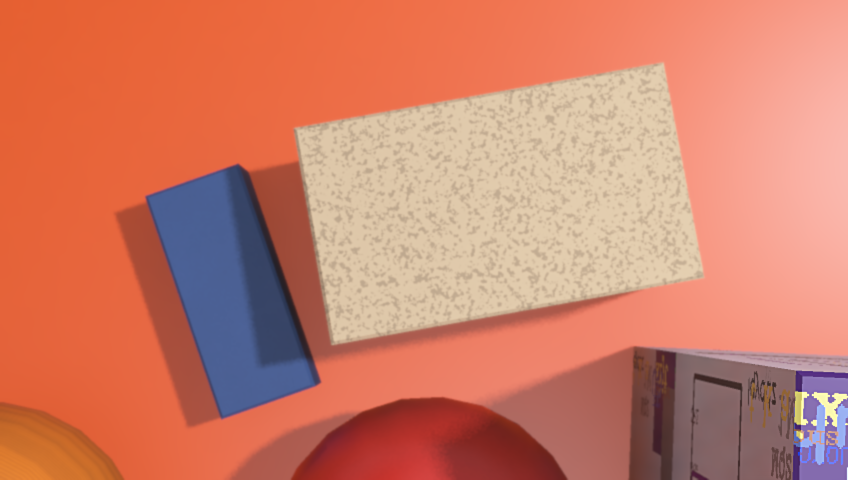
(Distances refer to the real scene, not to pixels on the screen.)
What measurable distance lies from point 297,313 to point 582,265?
0.299 feet

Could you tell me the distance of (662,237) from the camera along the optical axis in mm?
307

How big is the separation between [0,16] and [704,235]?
200 mm

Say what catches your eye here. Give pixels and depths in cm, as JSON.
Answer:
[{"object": "box", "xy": [233, 290], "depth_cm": 34.4}]

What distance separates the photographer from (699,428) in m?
0.274

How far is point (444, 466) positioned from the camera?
300 millimetres

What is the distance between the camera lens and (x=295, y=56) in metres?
0.370

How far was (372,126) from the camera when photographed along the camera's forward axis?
30.9 cm

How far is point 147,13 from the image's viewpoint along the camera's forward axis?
37.0 cm

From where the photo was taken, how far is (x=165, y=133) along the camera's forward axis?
0.369 m

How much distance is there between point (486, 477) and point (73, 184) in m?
0.144

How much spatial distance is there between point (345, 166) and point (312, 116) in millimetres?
64

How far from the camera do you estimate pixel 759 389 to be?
0.227 metres

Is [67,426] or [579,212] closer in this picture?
[579,212]

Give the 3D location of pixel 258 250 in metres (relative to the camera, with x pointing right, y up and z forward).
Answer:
(-0.042, -0.003, 0.345)

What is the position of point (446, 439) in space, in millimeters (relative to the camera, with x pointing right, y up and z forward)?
(5, -45, 306)

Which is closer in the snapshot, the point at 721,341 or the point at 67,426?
the point at 67,426

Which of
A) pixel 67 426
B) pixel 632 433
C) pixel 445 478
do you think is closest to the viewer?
pixel 445 478
